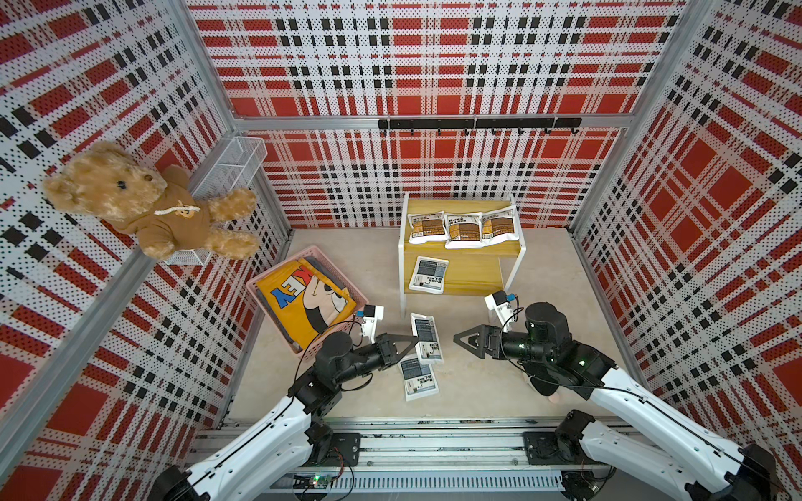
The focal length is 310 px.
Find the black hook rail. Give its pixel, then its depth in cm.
(464, 124), 91.4 cm
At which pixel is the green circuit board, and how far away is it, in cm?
(318, 482), 70.2 cm
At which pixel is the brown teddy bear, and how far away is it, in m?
(101, 179), 0.489 m
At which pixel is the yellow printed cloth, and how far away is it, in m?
(308, 301), 0.949 m
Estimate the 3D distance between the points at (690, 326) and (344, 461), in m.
0.906
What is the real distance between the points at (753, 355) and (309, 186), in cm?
128.4
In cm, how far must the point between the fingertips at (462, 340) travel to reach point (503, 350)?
10.6
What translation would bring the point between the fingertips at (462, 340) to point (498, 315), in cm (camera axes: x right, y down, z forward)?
7.3, -6.8, -4.7
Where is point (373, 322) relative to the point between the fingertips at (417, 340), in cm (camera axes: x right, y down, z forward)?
-10.0, -4.6, -2.3
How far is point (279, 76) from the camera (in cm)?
83.2
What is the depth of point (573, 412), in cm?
68.3
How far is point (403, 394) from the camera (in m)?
0.830
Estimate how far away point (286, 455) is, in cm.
58.3
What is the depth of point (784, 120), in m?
0.562
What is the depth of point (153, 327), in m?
0.651
